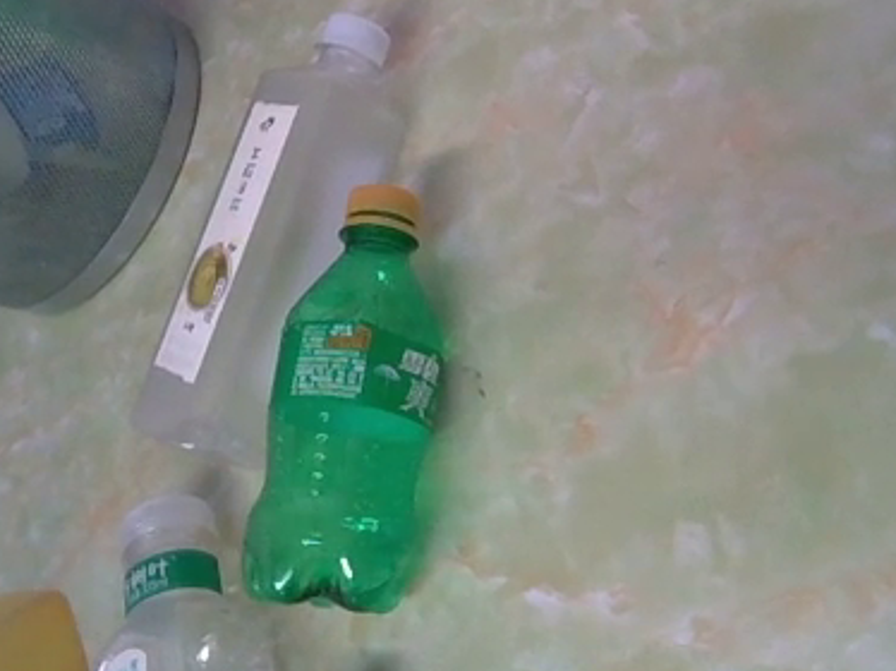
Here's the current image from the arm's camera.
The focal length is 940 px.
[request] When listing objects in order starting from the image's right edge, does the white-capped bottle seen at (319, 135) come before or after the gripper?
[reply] after
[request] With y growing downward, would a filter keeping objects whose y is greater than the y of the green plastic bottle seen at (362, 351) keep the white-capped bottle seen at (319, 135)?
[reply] no
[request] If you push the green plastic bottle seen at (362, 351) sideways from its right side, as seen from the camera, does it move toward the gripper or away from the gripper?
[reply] away from the gripper
